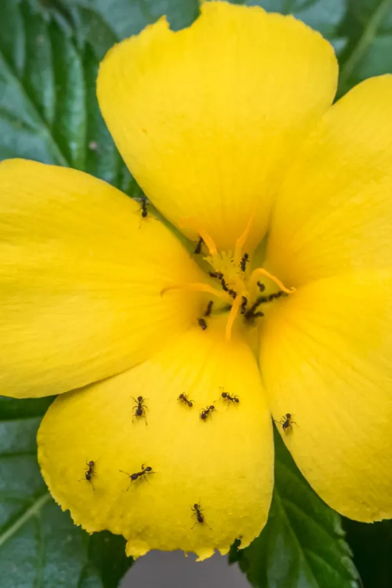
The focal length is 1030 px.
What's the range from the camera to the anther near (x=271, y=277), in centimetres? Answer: 11 centimeters
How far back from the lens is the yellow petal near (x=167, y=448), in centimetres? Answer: 10 centimeters
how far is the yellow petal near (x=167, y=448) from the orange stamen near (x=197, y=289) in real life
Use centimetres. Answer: 2 centimeters
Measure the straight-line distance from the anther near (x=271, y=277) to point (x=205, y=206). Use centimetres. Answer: 1 centimeter
